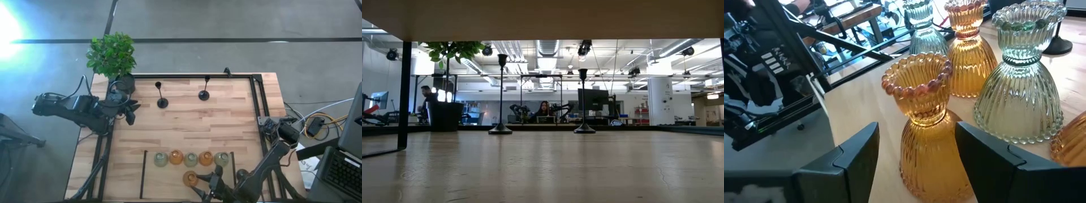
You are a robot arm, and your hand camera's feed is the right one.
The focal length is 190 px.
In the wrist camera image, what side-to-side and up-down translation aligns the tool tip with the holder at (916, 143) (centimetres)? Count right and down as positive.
(-0.2, 1.1)

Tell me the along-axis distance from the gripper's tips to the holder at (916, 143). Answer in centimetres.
0.5

